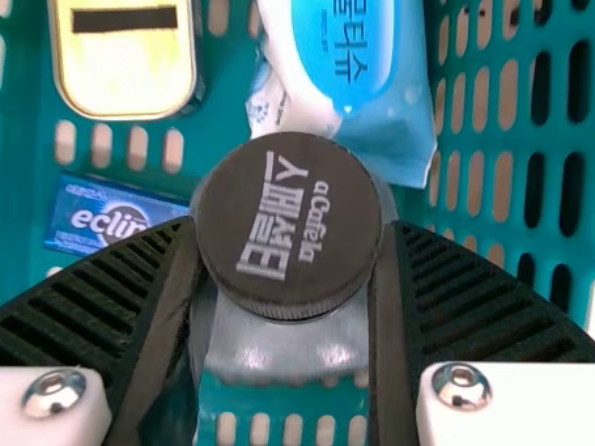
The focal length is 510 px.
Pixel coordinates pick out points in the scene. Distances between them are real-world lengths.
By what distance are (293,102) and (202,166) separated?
7.3 cm

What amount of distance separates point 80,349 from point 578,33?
0.492ft

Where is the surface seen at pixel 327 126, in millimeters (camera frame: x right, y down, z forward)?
(13, -41, 215)

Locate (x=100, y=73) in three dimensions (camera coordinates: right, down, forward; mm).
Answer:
(-81, -61, 209)

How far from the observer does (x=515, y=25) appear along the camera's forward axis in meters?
0.173

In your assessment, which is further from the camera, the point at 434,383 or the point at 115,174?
the point at 115,174

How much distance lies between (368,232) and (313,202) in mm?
13

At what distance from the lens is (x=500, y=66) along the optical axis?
18.2 cm

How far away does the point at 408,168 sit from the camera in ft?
0.770

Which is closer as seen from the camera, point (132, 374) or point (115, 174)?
point (132, 374)

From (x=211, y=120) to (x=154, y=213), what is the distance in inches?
2.18

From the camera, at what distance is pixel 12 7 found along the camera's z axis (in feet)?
0.745

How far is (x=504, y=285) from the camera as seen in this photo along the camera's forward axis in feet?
0.321

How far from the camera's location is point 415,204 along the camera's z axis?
254 mm

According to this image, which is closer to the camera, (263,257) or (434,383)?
(434,383)

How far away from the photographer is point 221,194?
11.2 cm

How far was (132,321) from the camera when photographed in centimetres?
9.1

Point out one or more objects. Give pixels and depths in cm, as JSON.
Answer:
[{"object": "golden can", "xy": [118, 13], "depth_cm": 20.6}, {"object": "small blue box", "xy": [103, 216], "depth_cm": 24.4}, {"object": "blue-white wipes pack", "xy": [347, 26], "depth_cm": 20.5}]
